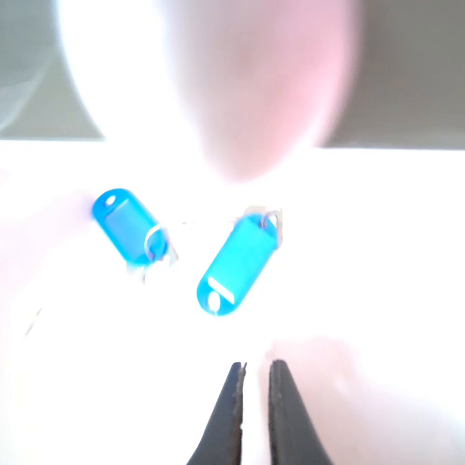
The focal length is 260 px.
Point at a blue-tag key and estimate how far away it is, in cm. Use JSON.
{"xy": [254, 239], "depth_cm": 13.7}
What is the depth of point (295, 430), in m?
0.062
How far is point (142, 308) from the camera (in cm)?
13.4
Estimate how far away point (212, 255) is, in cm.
13.6
